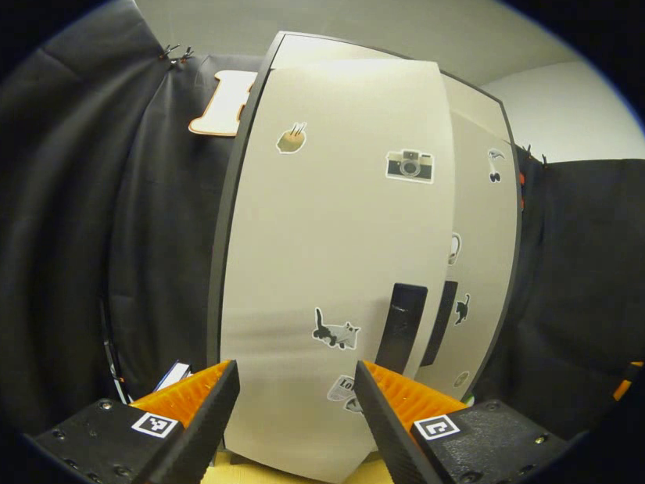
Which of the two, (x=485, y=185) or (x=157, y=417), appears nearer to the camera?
(x=157, y=417)

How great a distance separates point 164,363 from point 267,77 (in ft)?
2.88

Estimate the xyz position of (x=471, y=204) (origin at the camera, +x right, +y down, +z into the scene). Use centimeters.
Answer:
(21.9, -6.5, 31.6)

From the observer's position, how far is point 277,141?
27.4cm

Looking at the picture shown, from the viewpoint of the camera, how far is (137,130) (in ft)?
1.72

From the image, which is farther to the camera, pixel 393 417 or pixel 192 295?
pixel 192 295

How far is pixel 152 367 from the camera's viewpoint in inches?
22.17

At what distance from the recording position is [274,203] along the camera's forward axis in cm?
26.7

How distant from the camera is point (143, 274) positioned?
1.851ft

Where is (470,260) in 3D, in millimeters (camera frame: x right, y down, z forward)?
(213, 27, 314)

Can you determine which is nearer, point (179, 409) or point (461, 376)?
point (179, 409)

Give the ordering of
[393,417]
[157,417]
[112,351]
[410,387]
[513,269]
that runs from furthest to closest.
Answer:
[112,351] → [513,269] → [410,387] → [393,417] → [157,417]

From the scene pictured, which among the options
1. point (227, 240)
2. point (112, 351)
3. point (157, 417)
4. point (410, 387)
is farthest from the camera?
point (112, 351)

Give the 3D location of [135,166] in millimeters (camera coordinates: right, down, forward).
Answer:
(-524, -257, 538)

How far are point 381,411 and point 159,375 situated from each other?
842mm

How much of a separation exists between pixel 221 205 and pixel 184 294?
18.57 inches

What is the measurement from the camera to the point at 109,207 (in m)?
0.49

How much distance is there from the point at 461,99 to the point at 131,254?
0.88 meters

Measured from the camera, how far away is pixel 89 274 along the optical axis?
423 millimetres

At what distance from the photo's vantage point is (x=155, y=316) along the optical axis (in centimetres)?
57.9

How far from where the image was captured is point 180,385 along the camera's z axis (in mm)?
90

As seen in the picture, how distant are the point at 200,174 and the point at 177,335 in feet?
1.78

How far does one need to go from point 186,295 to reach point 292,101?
0.61m
